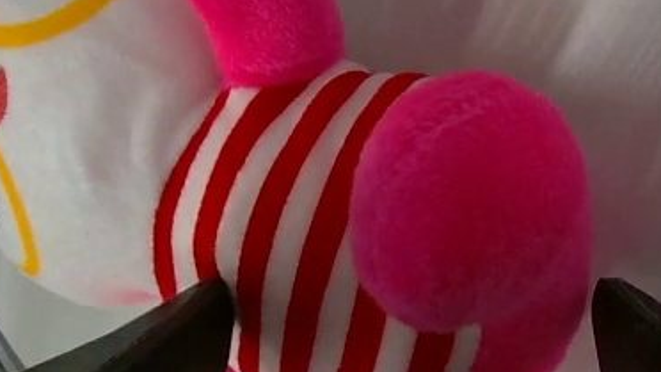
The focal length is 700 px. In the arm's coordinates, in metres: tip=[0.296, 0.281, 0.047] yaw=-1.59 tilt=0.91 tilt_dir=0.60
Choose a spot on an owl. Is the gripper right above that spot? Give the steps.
Owl: at (270, 194)
Going straight down, the gripper lands at: (412, 292)
Offset right in the picture ≈ -0.011 m
Offset up in the picture ≈ 0.023 m
Picture right, in the arm's axes = (cos(yaw), sin(yaw)) = (cos(-1.59), sin(-1.59)) = (-0.019, -1.000)
Picture up, in the arm's axes = (-sin(yaw), cos(yaw)) = (1.000, -0.019)
Move = offset right × picture right + offset up × picture up = -0.011 × (-0.019, -1.000) + 0.023 × (1.000, -0.019) = (0.023, 0.011) m
Target = tip + move = (0.296, 0.281) + (0.023, 0.011) = (0.319, 0.292) m
Length of the move = √(0.023² + 0.011²) = 0.025 m
Lined up (within 0.02 m)? 0.025 ≥ 0.02, so no
